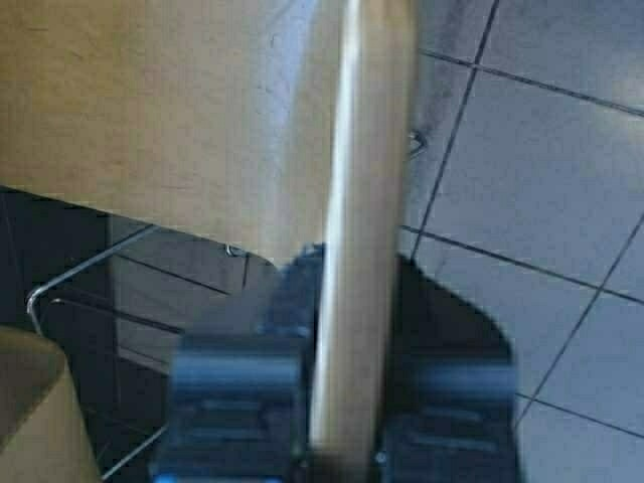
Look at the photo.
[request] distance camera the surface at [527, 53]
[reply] Somewhere near 744 mm.
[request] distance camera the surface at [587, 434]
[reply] Somewhere near 1147 mm.
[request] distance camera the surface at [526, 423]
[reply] Somewhere near 1155 mm.
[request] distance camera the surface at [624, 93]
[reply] Somewhere near 745 mm.
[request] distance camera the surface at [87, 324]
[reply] Somewhere near 1250 mm.
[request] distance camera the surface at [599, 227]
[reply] Somewhere near 872 mm.
